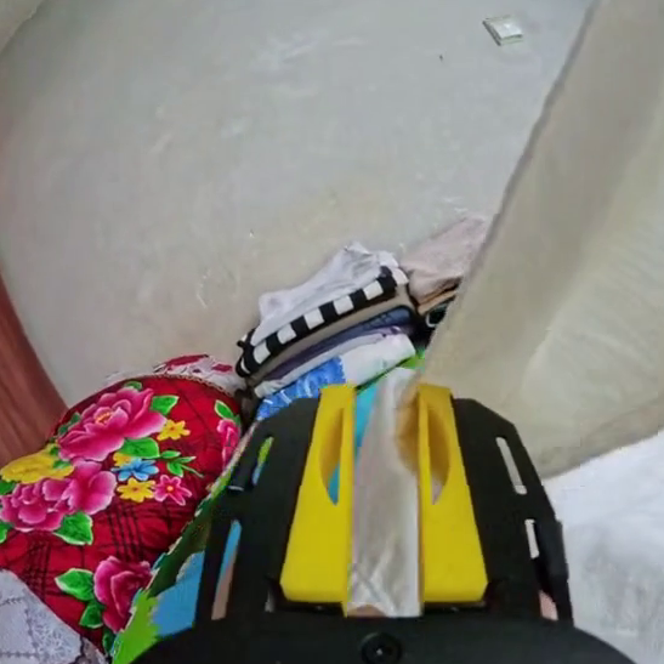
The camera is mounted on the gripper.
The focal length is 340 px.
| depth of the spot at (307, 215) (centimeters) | 106.8 |
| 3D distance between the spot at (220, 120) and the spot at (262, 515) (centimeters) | 126.4 |
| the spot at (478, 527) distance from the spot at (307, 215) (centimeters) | 109.3 |
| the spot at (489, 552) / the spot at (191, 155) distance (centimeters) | 130.3 |
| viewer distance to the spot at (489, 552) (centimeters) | 5.6 |
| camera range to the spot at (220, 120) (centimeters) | 102.2 |
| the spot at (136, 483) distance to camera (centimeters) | 58.8 |
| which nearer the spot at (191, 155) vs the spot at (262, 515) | spot at (262, 515) |
